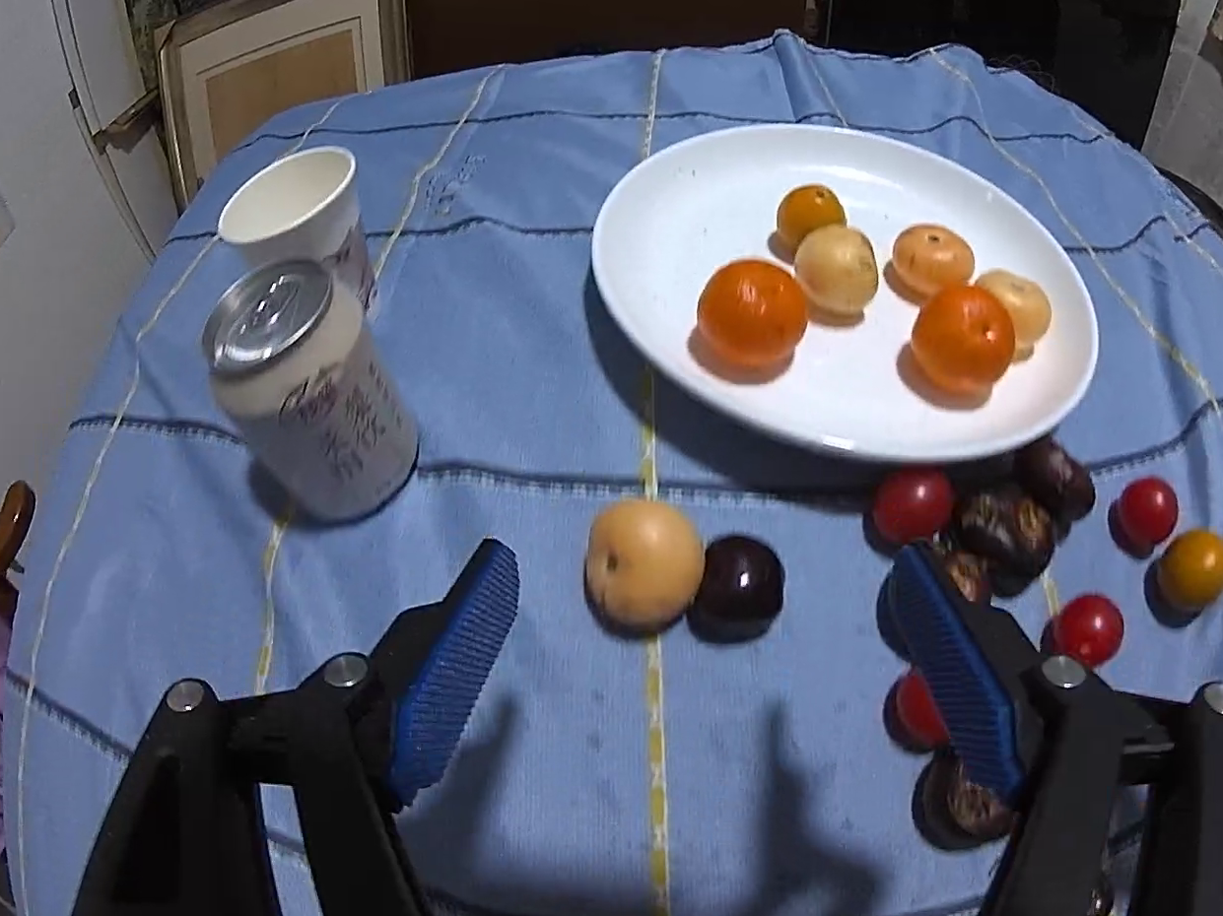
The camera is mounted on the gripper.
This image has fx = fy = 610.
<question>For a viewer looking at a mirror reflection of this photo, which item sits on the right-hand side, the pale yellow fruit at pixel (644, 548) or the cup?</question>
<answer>the cup</answer>
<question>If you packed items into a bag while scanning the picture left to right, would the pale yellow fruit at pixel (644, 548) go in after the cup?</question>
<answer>yes</answer>
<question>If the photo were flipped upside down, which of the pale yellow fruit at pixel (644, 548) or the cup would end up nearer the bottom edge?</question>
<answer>the cup</answer>
